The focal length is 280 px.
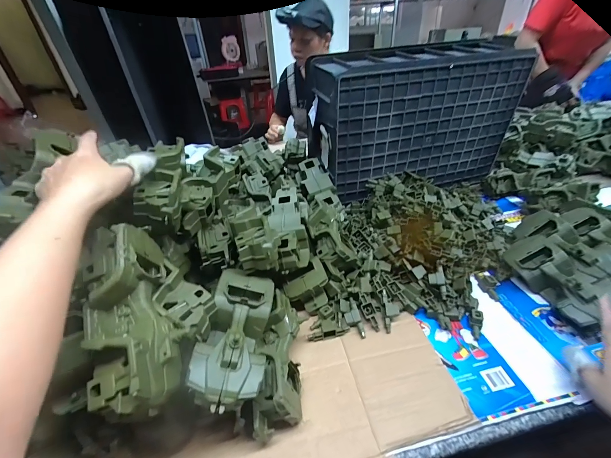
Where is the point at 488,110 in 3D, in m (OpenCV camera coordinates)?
(0.451, -0.292, 0.697)

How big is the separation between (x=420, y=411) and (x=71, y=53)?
1025 mm

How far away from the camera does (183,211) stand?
0.429 metres

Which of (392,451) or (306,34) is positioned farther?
(306,34)

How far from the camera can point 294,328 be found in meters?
0.418

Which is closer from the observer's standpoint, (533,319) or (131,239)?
(131,239)

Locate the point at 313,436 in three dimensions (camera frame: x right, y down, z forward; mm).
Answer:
(10, 257, 350)

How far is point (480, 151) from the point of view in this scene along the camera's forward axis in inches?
30.70

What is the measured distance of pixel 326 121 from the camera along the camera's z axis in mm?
633

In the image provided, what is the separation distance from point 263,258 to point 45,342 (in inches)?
9.12

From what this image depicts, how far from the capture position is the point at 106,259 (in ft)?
0.938

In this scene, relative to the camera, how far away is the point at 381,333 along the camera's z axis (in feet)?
1.503

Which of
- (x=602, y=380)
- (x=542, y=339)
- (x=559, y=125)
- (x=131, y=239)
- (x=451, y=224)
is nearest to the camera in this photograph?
(x=131, y=239)

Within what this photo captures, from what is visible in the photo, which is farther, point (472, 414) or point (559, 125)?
point (559, 125)

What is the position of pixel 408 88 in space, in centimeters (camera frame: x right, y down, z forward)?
(22.0, -30.0, 60.4)

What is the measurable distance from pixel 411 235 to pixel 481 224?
21.0cm

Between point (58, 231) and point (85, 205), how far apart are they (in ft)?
0.128

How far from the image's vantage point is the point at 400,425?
1.159 ft

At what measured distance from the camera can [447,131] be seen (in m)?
0.697

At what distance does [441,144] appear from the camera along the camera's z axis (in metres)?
0.715

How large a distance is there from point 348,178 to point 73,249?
0.562 metres

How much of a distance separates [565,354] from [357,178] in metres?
0.487

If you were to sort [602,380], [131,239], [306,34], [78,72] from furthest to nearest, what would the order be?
1. [306,34]
2. [78,72]
3. [602,380]
4. [131,239]
